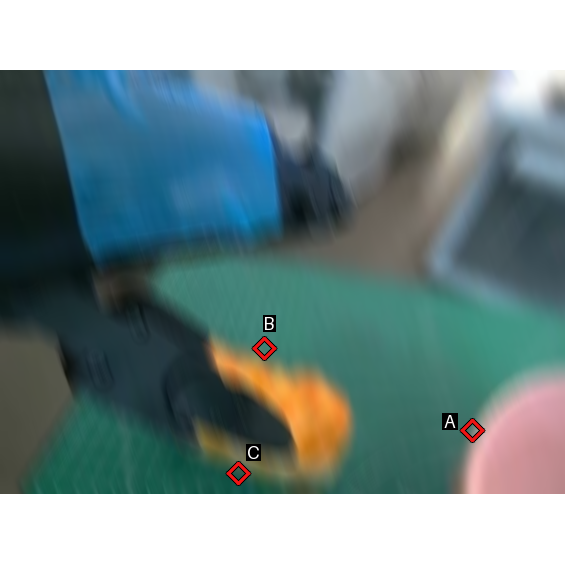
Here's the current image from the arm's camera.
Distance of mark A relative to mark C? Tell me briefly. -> Looks like 17.2 cm.
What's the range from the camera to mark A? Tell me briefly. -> Maybe 25.2 cm.
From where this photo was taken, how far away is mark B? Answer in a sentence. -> Mark B sits about 28.5 cm away.
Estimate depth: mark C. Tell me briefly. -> Depth: 21.3 cm.
